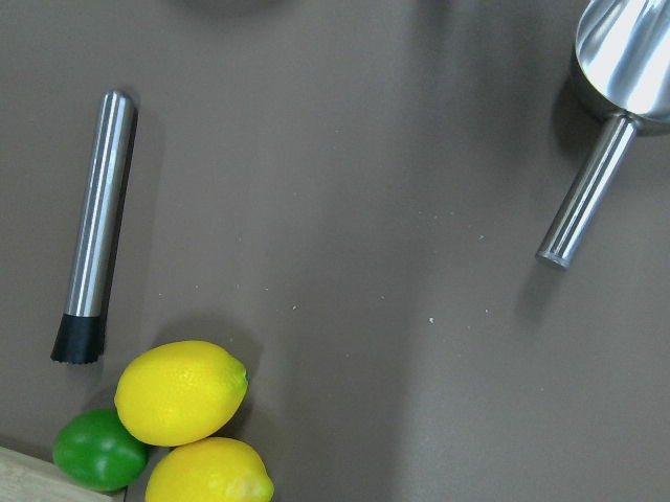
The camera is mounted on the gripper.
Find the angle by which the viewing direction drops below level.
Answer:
79°
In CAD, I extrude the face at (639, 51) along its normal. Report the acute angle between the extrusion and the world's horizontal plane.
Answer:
83°
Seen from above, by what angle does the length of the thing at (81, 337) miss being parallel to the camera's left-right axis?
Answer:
82°
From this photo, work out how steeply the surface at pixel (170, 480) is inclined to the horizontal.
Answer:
39°
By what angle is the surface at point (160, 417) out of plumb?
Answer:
79°
